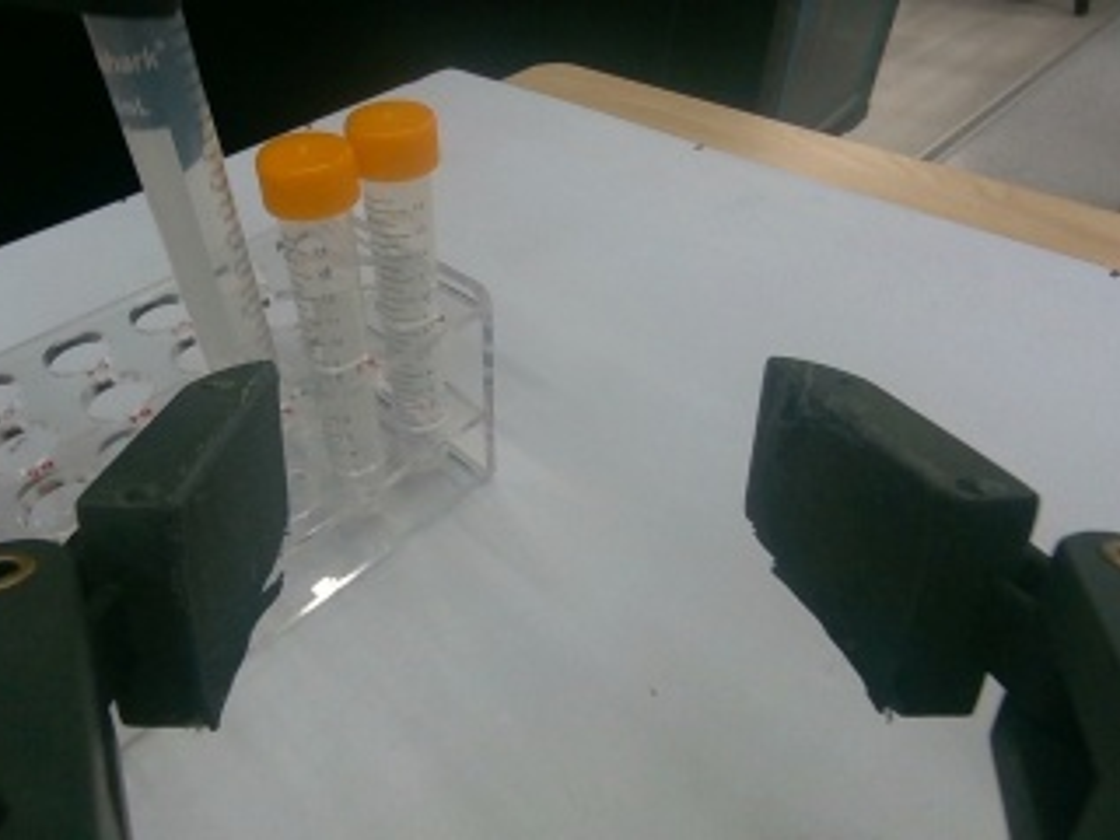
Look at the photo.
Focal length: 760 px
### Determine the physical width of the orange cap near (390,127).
1.8 centimeters

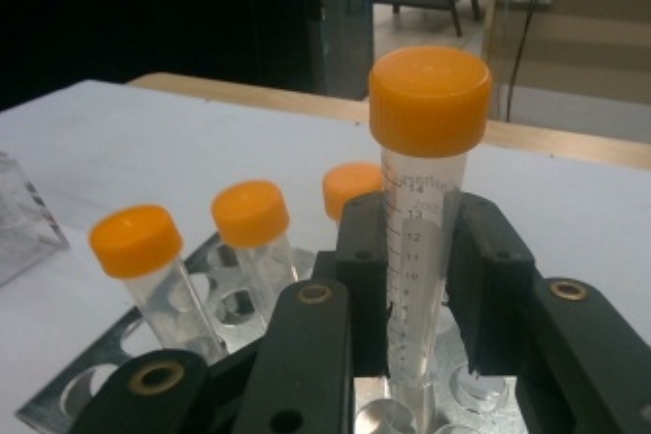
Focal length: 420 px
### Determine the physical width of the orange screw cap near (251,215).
2.0 centimeters

